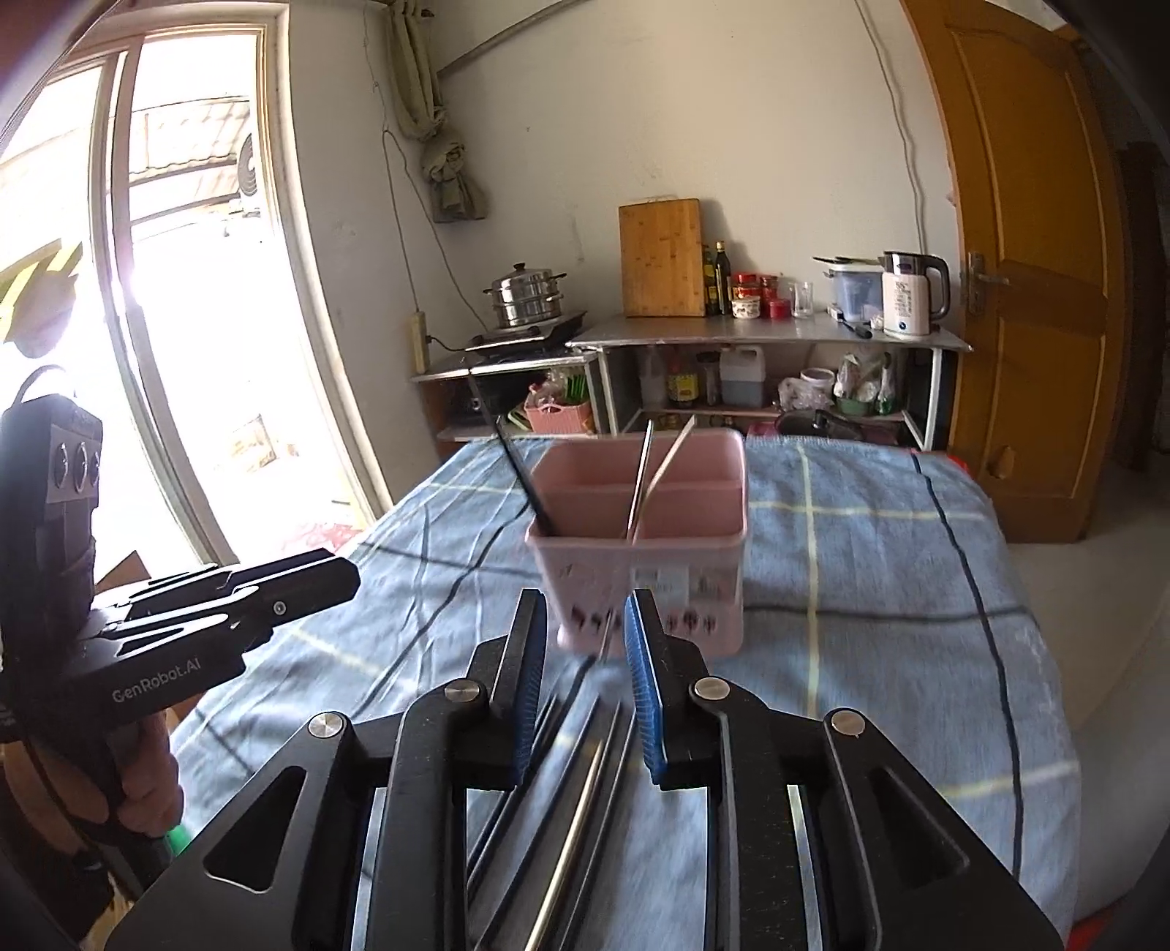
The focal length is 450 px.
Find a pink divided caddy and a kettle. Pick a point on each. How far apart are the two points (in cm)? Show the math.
Pink divided caddy: pixel (688, 546), depth ≈ 26.8 cm
Kettle: pixel (907, 298), depth ≈ 86.0 cm
Offset in the image plane ≈ 94.1 cm
Depth offset = 86.0 - 26.8 = 59.2 cm
Distance = √(offset in the image plane² + depth offset²) = √(94.1² + 59.2²) = 111.2 cm
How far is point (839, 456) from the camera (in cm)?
51.0
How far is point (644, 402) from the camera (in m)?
1.652
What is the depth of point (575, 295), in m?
1.683
